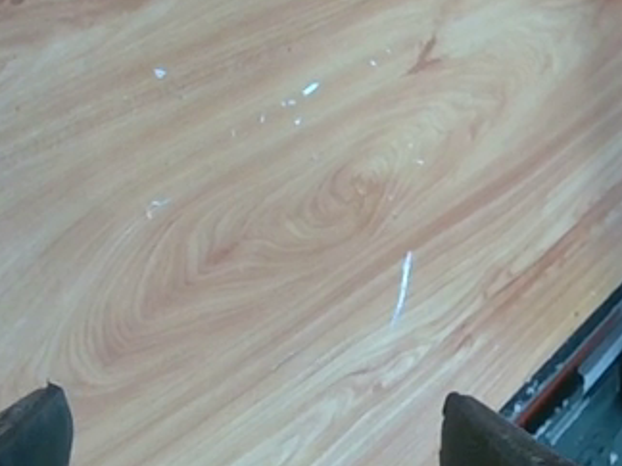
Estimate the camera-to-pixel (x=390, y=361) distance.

37.4 centimeters

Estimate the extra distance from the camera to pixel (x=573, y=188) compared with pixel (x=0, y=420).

37.4 centimeters

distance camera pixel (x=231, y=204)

28.9 centimeters

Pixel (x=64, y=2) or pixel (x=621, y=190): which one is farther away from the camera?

pixel (x=621, y=190)

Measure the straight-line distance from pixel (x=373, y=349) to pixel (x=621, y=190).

26.0 centimeters

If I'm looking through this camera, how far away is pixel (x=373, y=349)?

36.4 centimeters

